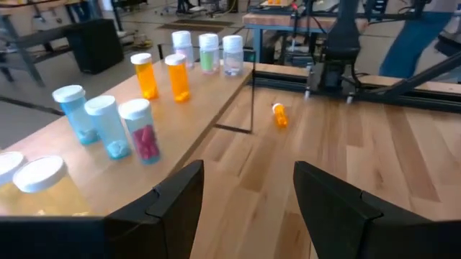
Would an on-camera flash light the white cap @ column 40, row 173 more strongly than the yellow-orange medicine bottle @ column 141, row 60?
yes
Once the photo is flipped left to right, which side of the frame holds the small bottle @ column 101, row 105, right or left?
right
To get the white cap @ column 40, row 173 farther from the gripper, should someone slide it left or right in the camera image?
left
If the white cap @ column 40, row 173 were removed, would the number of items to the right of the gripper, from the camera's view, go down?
no
